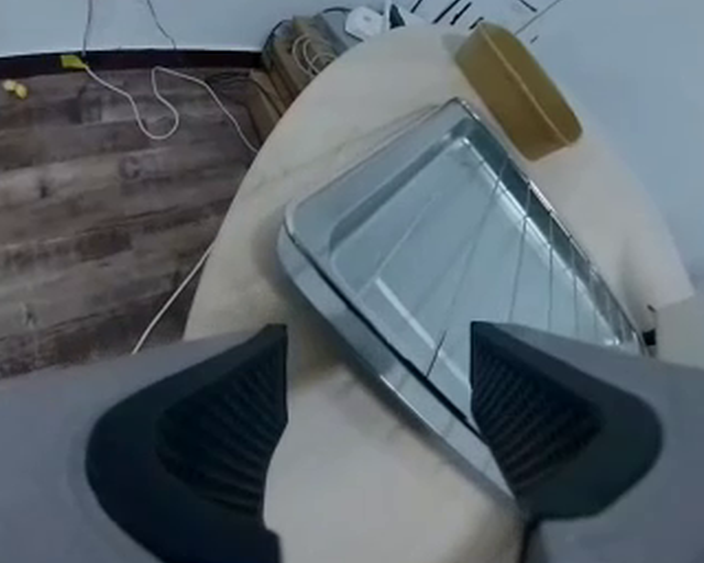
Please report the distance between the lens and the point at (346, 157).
Depth: 7.1in.
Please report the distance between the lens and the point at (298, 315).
Depth: 5.9in.
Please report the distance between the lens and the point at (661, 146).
Depth: 39.8in.
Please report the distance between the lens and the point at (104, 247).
Depth: 28.5in.
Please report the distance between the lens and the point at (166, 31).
Depth: 28.3in.
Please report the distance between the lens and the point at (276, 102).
Depth: 35.9in.
